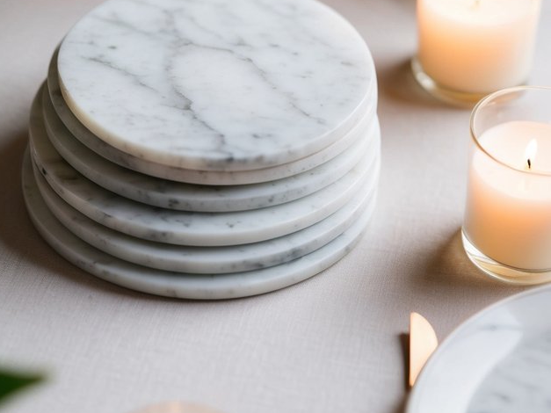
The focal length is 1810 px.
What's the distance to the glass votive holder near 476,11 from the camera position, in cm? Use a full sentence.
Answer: From the viewpoint of this photo, the glass votive holder near 476,11 is 60.4 cm away.
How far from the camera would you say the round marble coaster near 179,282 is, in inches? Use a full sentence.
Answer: The round marble coaster near 179,282 appears at a camera distance of 21.1 in.
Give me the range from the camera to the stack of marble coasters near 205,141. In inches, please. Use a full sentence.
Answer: The distance between the lens and the stack of marble coasters near 205,141 is 21.0 in.
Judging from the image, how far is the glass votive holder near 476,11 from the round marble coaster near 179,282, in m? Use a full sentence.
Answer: The vector from the glass votive holder near 476,11 to the round marble coaster near 179,282 has a length of 0.143 m.
